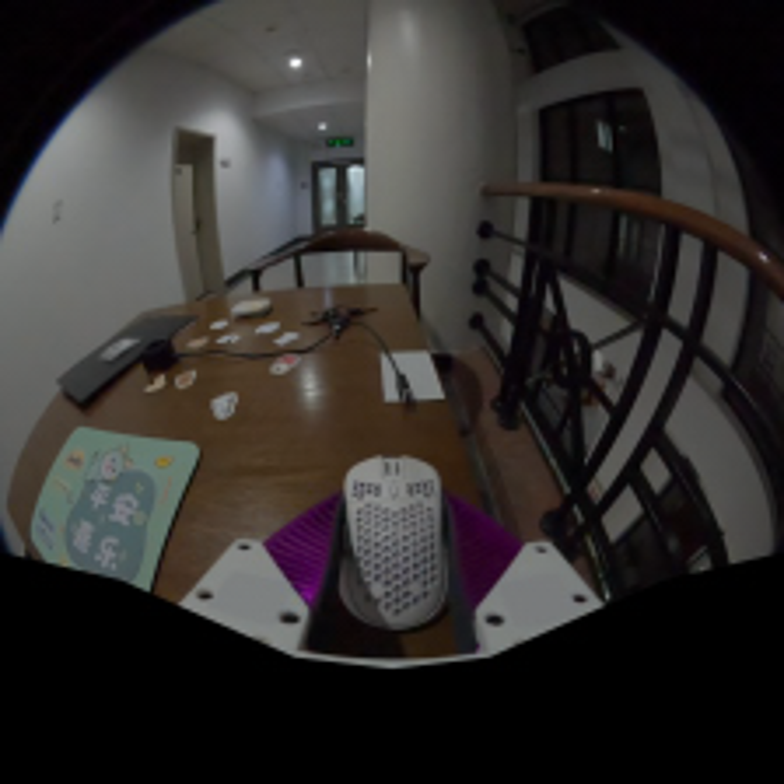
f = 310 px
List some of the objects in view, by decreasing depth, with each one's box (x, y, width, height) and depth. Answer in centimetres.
1. wooden chair: [248, 228, 182, 87], 117.9 cm
2. white round object: [231, 298, 42, 20], 50.2 cm
3. white paper sheet: [382, 350, 62, 52], 36.2 cm
4. small sticker: [270, 354, 31, 20], 36.0 cm
5. small sticker: [175, 371, 21, 17], 33.2 cm
6. small sticker: [210, 392, 28, 28], 28.8 cm

